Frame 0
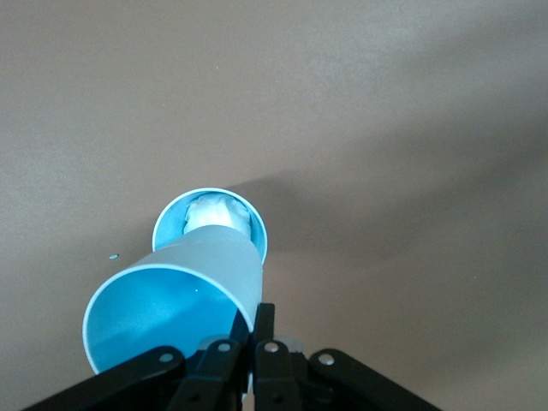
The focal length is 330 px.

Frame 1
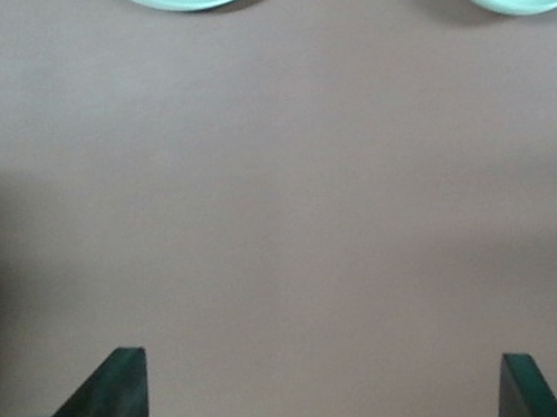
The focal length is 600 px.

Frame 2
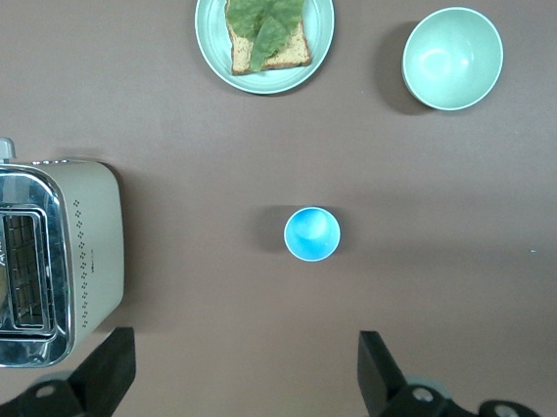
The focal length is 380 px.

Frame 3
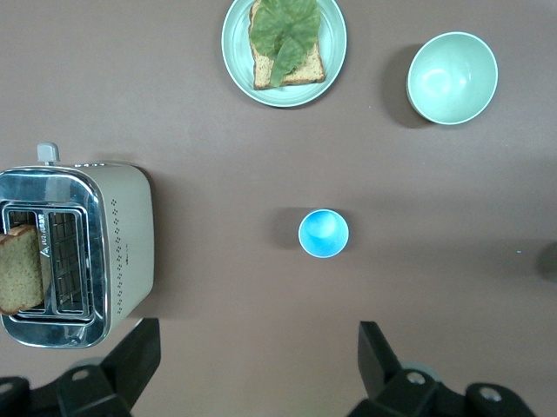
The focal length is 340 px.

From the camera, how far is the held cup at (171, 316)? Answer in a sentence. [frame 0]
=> The distance from the camera to the held cup at (171, 316) comes out to 0.191m.
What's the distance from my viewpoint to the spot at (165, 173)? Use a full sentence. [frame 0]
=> The spot at (165, 173) has a depth from the camera of 0.290m.
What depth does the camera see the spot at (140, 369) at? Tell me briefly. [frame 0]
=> The spot at (140, 369) is at a depth of 0.103m.
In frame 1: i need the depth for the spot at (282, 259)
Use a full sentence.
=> The picture puts the spot at (282, 259) at a depth of 0.529m.
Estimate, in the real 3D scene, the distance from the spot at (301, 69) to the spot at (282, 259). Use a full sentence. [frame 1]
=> The estimated distance from the spot at (282, 259) to the spot at (301, 69) is 0.164m.
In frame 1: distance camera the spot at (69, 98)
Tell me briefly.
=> The spot at (69, 98) appears at a camera distance of 0.528m.
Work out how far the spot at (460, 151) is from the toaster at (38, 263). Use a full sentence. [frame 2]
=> A string stretched from the spot at (460, 151) to the toaster at (38, 263) would measure 0.605m.
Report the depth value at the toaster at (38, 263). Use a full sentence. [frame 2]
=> The camera sees the toaster at (38, 263) at a depth of 0.439m.
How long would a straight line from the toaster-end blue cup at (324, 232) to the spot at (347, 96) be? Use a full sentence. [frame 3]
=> Between the toaster-end blue cup at (324, 232) and the spot at (347, 96), the distance is 0.238m.
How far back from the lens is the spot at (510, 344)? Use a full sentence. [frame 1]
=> The estimated depth of the spot at (510, 344) from the camera is 0.518m.
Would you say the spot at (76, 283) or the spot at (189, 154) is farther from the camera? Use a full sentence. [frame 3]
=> Between the spot at (189, 154) and the spot at (76, 283), the one that lies farther from the camera is the spot at (189, 154).
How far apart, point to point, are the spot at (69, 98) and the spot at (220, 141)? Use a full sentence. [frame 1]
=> The spot at (220, 141) lies at a distance from the spot at (69, 98) of about 0.133m.
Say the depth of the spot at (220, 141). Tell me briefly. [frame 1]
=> The spot at (220, 141) is at a depth of 0.518m.
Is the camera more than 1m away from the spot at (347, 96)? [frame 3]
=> no
